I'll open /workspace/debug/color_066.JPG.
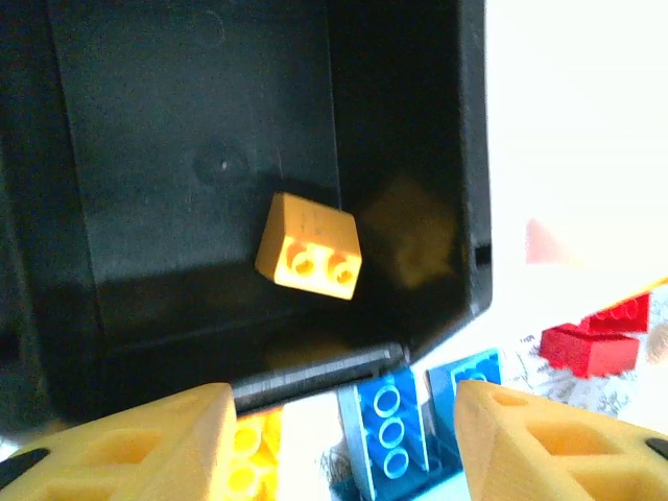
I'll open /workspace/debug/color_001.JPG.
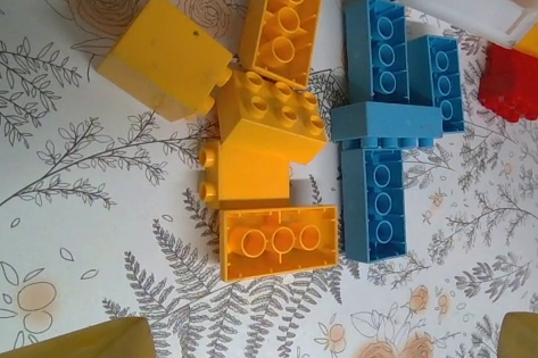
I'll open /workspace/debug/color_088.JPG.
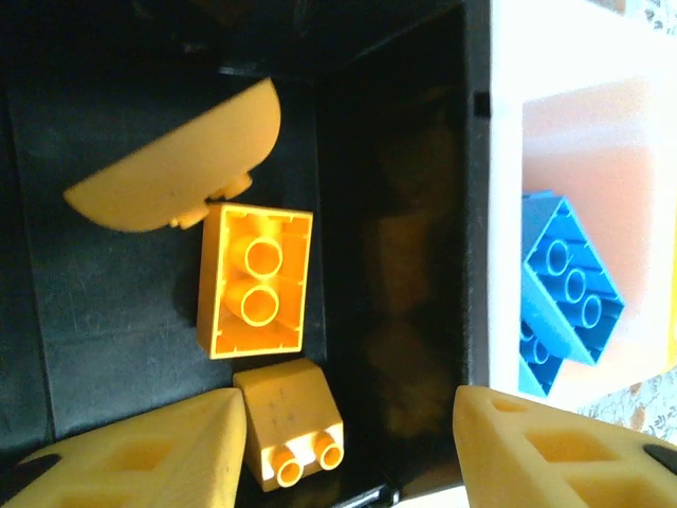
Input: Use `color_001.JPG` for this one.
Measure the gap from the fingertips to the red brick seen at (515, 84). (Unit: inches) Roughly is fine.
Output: 12
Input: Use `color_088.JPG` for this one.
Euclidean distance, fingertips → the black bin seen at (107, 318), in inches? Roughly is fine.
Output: 3
